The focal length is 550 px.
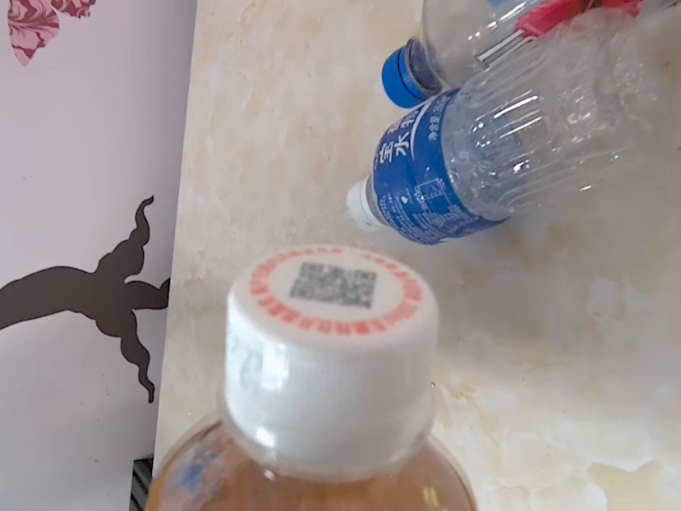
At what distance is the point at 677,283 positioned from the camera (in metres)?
0.22

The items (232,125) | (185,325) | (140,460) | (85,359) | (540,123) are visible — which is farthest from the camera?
(140,460)

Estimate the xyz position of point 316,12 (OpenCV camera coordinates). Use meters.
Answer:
(-0.020, -0.181, 0.450)

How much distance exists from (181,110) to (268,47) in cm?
25.8

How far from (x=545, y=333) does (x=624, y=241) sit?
0.05m

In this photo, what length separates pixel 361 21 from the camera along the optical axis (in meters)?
0.40

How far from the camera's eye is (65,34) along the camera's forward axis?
0.64m

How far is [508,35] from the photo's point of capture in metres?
0.24

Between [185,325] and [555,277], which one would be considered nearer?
[555,277]

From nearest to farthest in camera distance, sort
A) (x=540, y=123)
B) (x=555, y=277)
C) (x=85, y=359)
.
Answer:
(x=540, y=123) < (x=555, y=277) < (x=85, y=359)

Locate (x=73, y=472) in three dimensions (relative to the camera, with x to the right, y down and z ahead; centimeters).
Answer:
(-33.9, 25.7, 68.1)

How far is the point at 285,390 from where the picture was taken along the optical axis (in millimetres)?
68

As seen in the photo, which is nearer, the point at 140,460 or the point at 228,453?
the point at 228,453

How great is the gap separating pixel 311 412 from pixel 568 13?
0.698 ft

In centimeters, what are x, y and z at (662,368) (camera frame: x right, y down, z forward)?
(13.0, 4.3, 22.5)

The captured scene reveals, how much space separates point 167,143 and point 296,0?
1.027 ft

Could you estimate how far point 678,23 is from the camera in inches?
9.17

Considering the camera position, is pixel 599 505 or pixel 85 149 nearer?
pixel 599 505

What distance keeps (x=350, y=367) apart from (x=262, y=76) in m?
0.48

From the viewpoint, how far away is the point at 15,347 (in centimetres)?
63.0

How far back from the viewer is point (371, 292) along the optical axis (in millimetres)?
75

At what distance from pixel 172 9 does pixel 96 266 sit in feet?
1.04

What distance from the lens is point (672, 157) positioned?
9.02 inches
